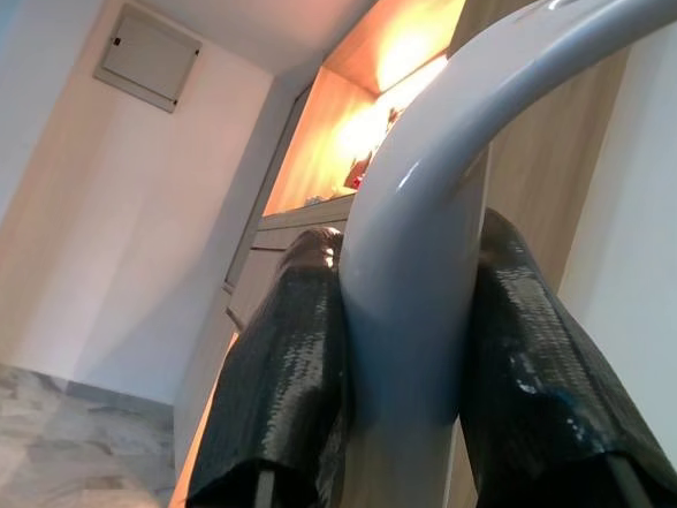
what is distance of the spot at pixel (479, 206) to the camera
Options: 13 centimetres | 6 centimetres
6 centimetres
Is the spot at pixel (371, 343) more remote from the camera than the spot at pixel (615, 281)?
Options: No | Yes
No
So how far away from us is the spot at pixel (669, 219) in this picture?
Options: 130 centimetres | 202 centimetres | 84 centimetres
84 centimetres
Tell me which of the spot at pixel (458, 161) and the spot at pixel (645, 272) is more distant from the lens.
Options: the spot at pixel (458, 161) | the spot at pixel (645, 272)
the spot at pixel (645, 272)
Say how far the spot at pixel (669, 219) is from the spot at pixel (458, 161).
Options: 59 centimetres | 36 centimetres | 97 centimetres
97 centimetres
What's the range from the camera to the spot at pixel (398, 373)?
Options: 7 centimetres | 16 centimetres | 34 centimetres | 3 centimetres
7 centimetres
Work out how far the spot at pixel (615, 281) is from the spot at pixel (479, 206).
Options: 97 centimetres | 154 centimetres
97 centimetres
